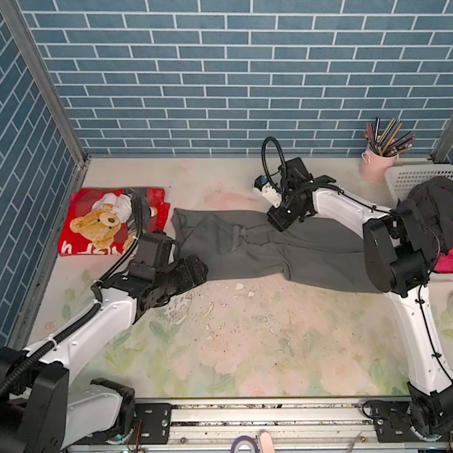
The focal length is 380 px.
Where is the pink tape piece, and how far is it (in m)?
(268, 448), 0.699 m
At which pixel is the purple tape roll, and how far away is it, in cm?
(243, 437), 74.1 cm
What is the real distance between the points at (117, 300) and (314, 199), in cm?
43.0
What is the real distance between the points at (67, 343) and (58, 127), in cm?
84.4
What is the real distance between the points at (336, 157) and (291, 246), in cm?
40.0
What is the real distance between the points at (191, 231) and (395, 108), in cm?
70.1
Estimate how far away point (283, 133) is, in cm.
120.0
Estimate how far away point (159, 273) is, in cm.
74.1
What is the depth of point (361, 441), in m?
0.735
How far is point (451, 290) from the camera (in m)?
0.934
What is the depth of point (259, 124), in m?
1.169
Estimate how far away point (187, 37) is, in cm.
95.6
